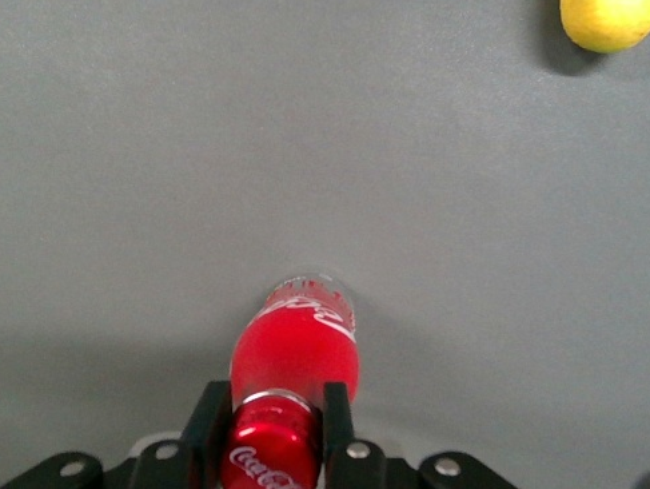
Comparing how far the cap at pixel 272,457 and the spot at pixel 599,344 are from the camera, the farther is the spot at pixel 599,344.
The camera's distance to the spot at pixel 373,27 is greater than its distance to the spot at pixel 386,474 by 0.19 m.
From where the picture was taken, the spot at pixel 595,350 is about 0.31 m away.
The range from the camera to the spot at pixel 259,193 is 0.31 m.
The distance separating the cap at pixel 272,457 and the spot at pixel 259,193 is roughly 0.20 m.
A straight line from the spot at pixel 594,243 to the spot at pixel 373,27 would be 0.18 m long.
